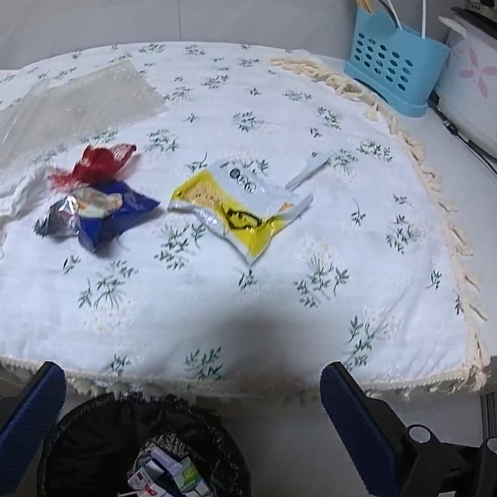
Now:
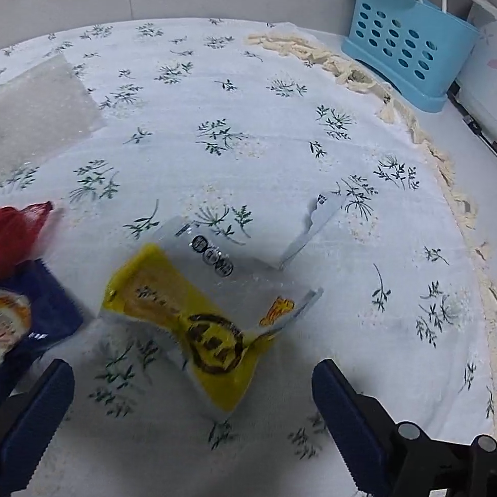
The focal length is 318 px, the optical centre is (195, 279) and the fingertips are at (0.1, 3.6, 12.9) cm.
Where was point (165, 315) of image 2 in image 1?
[213, 203]
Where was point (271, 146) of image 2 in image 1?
[283, 129]
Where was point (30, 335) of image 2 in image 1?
[122, 209]
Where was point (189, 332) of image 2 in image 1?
[228, 213]
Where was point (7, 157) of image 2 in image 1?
[92, 123]
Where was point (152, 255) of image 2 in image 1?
[205, 176]
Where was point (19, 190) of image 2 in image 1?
[103, 143]
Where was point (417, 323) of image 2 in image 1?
[386, 236]
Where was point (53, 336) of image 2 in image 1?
[137, 211]
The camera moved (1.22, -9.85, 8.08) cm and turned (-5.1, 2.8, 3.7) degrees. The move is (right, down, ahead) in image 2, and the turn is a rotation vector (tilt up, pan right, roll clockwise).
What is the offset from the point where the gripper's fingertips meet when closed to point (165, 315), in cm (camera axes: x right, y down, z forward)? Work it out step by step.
In image 1: (213, 203)
Lens distortion: small
With the camera's turn undone = (213, 203) rotated by (5.1, -2.8, -3.7) degrees = (192, 172)
Disparity in y = 172 − 315 = -143 px
Pixels from centre = 172 − 279 = -107 px
Depth = (focal length × move down − pixels from centre × move ahead) / disparity = (318 × (-9.85) − (-107) × 8.08) / (-143) = (-3132.3 − (-864.56)) / (-143) = -2267.74 / (-143) = 15.9 cm
Right of the camera = (x − centre x) × depth / focal length = (165 − 195) × 15.9 / 318 = -1.5 cm
Down from the camera = (y − centre y) × depth / focal length = (315 − 279) × 15.9 / 318 = 1.8 cm
From the fingertips = (right, down, depth) − fingertips = (-1.5, 1.8, 15.9) − (0.1, 3.6, 12.9) = (-1.6, -1.8, 3.0) cm
Is that point where the fingertips would close? no
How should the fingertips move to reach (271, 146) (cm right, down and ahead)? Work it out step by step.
In image 1: (283, 129)
Lens distortion: too large to triangulate
Estimated depth ≈ 22.2 cm
Right of the camera ≈ 5.8 cm
Down from the camera ≈ -10.1 cm
From the fingertips = (right, down, depth) − fingertips = (5.8, -10.1, 22.2) − (0.1, 3.6, 12.9) = (5.7, -13.7, 9.3) cm
Is that point where the fingertips would close? no
